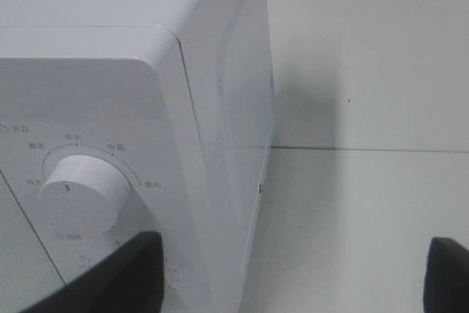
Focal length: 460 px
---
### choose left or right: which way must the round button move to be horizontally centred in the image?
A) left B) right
B)

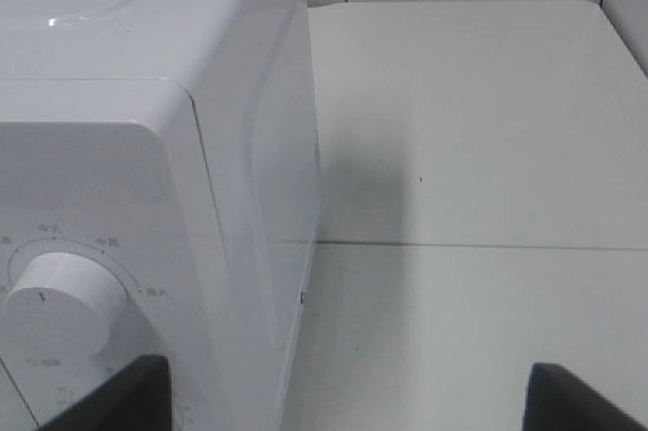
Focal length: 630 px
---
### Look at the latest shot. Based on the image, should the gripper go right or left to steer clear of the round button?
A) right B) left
A)

